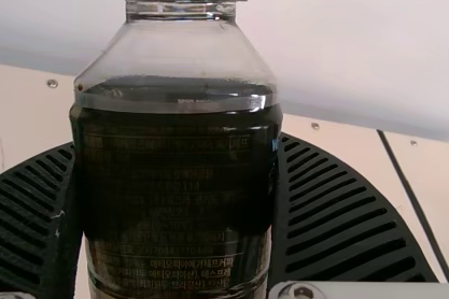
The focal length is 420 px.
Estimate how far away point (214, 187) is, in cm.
10.3
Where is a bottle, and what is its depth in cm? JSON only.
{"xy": [178, 116], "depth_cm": 9.8}
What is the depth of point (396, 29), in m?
0.682
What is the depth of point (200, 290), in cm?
10.9
